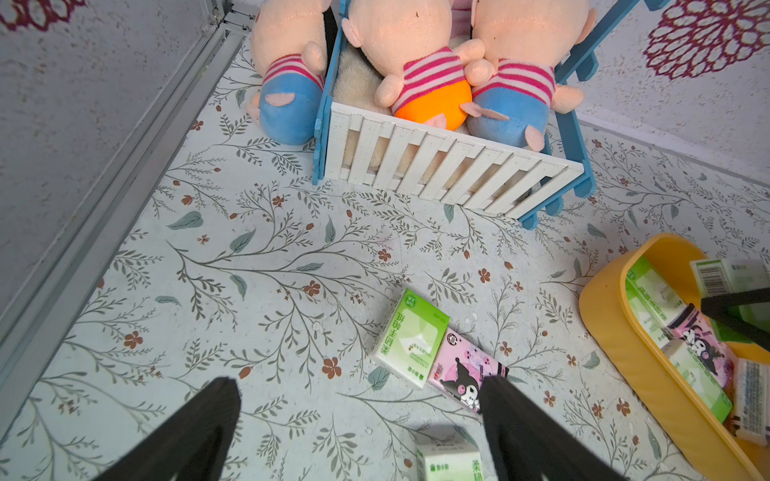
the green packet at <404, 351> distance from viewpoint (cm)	25.2
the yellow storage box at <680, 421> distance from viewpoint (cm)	26.7
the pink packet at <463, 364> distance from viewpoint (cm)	25.9
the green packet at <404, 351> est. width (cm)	5.4
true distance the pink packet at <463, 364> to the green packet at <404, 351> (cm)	6.0
